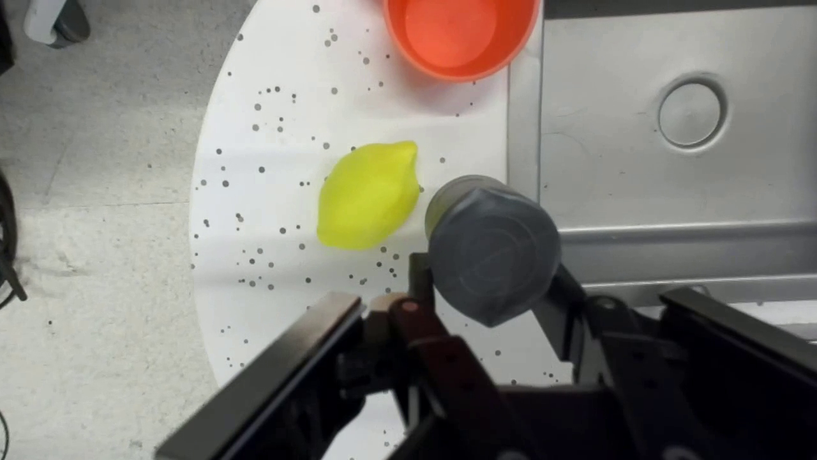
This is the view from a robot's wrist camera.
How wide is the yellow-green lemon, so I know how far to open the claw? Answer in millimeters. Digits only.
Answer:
45
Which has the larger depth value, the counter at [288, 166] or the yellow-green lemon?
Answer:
counter
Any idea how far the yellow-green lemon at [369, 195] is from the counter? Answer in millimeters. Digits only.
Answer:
54
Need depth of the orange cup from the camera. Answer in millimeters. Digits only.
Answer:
212
